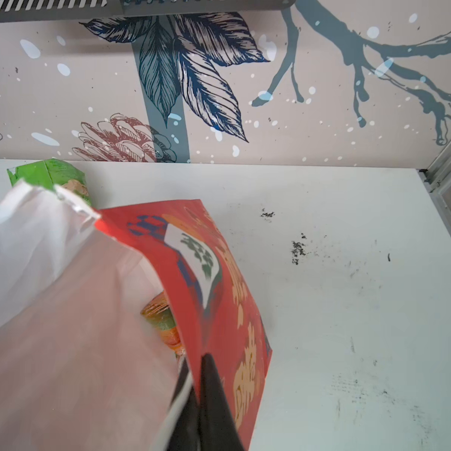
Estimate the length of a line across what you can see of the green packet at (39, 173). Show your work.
Physical size ≈ 15.2 cm
Edges: (15, 167), (85, 184)
Size in pixels = √((85 - 15)² + (184 - 167)²) = 72 px
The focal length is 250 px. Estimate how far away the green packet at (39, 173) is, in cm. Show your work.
Distance = focal length × physical size / size in pixels = 250 × 15.2 / 72 = 52.8 cm
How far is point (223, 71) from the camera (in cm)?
48.0
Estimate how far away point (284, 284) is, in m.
0.44
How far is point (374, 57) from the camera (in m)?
0.43
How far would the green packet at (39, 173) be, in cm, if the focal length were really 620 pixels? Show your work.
Distance = focal length × physical size / size in pixels = 620 × 15.2 / 72 = 130.9 cm
